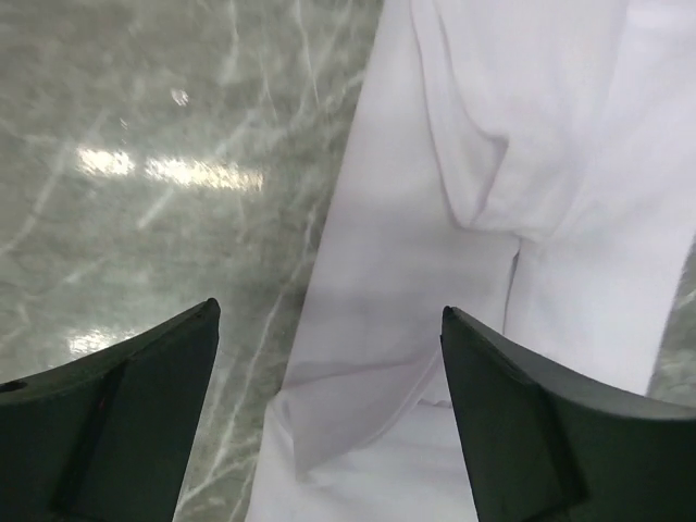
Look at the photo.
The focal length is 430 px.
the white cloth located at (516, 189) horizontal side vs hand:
Right
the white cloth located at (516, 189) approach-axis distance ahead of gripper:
10.5 cm
